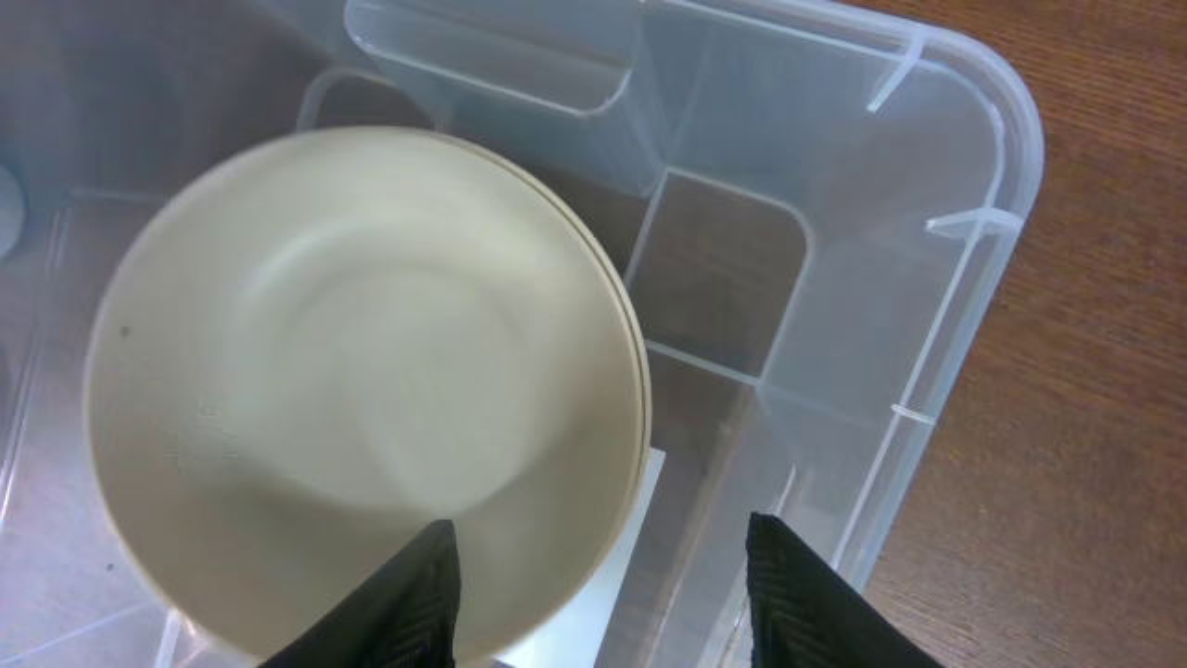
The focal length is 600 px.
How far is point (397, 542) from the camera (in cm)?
26.4
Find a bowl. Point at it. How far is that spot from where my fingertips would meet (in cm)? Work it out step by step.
Where the fingertips would meet: at (586, 553), depth ≈ 9.5 cm
Bowl: at (368, 362), depth ≈ 26.9 cm
Forward = object depth - fingertip depth = 26.9 - 9.5 = 17.4 cm
Right of the fingertips ≈ -9.8 cm
Down from the fingertips ≈ -2.1 cm
Straight-line distance = √(forward² + right² + down²) = √(17.4² + (-9.8)² + (-2.1)²) = 20.1 cm
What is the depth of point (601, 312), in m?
0.217
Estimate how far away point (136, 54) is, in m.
0.307
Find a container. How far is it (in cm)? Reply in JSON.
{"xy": [761, 182], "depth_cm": 25.3}
